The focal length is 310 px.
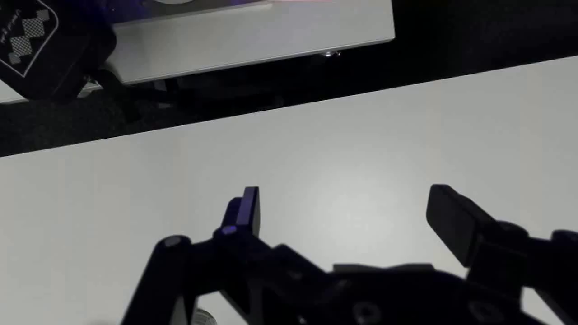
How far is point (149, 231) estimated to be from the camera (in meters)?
0.510

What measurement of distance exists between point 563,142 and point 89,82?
0.744m

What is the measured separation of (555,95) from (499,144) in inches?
4.49

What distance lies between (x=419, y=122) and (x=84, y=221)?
56.6 centimetres

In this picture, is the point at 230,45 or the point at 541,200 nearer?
the point at 230,45

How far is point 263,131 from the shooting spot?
19.36 inches

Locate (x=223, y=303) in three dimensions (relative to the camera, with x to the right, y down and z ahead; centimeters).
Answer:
(-10.4, 24.4, 53.2)

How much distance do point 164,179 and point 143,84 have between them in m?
0.174

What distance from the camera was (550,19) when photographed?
704 mm

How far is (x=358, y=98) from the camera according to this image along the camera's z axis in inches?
19.22

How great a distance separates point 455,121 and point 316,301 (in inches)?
20.06

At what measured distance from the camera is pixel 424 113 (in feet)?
1.619

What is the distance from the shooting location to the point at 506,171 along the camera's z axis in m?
0.510

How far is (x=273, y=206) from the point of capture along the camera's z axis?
20.09 inches

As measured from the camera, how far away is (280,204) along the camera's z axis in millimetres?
510

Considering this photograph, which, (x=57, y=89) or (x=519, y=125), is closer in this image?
(x=57, y=89)

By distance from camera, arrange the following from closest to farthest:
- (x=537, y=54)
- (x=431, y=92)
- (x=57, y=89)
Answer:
1. (x=57, y=89)
2. (x=431, y=92)
3. (x=537, y=54)

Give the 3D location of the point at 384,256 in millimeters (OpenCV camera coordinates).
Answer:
(172, 161, 527)

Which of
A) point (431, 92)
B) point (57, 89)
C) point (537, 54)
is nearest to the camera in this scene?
point (57, 89)

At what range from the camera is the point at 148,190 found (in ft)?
1.641

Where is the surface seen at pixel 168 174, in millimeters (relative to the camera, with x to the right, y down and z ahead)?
(-186, 19, 497)

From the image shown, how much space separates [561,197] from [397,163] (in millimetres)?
287

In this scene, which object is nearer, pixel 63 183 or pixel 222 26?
pixel 222 26
